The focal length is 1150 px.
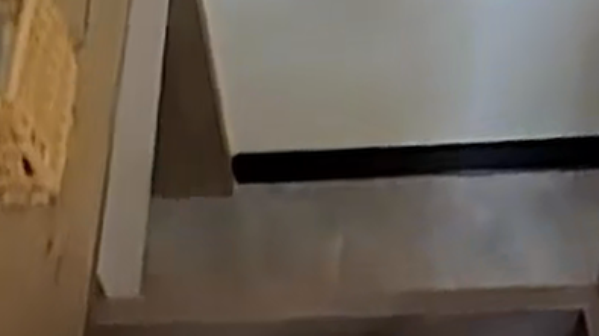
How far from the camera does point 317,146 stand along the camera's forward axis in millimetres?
1516

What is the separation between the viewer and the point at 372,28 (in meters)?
1.397

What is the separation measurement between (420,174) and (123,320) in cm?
87.0

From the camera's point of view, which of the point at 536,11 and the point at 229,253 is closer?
the point at 536,11

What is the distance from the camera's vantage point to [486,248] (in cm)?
156.0

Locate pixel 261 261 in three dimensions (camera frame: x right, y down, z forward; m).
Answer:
(-0.051, 0.124, 1.555)

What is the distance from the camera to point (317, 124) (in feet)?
4.904

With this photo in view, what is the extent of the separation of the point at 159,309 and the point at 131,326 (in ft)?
0.082

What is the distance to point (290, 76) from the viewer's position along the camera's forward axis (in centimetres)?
144.3

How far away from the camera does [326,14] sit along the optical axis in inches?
54.21

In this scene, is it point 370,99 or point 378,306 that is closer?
point 378,306

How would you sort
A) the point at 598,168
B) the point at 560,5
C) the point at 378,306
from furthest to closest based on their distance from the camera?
the point at 598,168 → the point at 560,5 → the point at 378,306

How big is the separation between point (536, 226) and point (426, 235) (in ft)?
0.475

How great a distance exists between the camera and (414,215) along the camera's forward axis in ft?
5.158

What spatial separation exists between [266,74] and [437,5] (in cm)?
23.1

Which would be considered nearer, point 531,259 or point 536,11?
point 536,11

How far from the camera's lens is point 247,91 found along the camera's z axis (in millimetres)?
1454

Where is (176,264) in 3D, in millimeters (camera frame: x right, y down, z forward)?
(-163, 127, 1533)

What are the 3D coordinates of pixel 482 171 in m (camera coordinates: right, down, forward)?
(0.245, 0.005, 1.551)

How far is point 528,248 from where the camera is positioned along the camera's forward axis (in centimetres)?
155.2

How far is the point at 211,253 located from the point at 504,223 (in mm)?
393

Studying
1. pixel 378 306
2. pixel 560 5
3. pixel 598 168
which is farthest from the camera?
pixel 598 168

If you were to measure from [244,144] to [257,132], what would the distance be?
0.085ft
